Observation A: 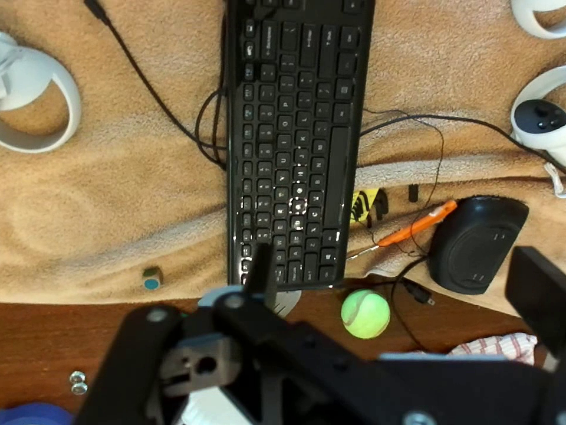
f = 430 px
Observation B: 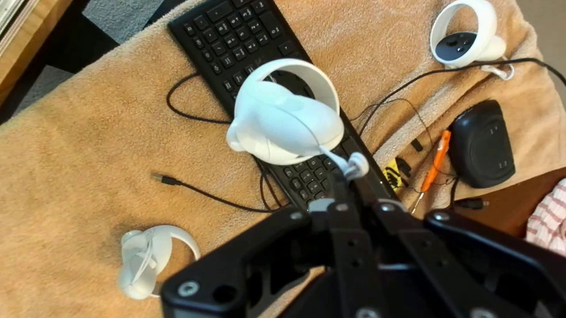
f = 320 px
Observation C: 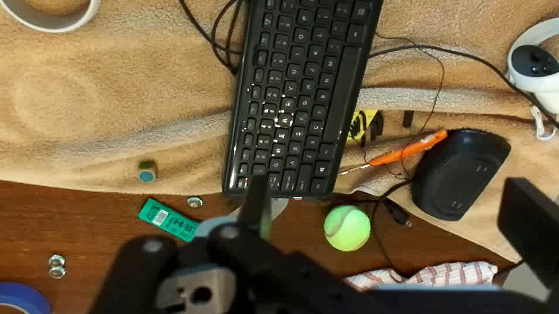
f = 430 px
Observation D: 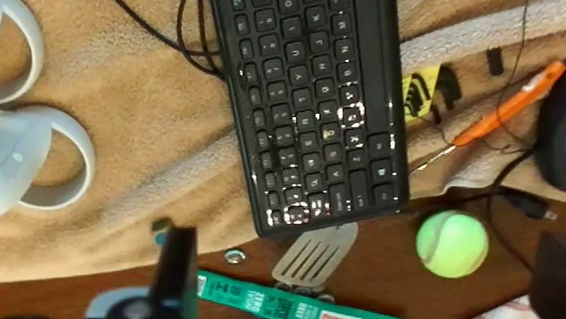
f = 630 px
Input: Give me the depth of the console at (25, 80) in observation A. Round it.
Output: About 38cm.
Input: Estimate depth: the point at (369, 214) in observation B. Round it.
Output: Roughly 13cm from the viewpoint.
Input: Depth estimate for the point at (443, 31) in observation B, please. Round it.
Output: About 51cm from the camera.
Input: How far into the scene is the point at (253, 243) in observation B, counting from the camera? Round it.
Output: Estimated at 10cm.
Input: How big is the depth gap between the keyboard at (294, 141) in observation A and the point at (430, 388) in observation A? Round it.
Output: By about 36cm.
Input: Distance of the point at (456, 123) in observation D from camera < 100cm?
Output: Yes
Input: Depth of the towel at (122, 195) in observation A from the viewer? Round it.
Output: It's 49cm away.
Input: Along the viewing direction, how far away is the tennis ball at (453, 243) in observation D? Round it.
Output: Estimated at 58cm.
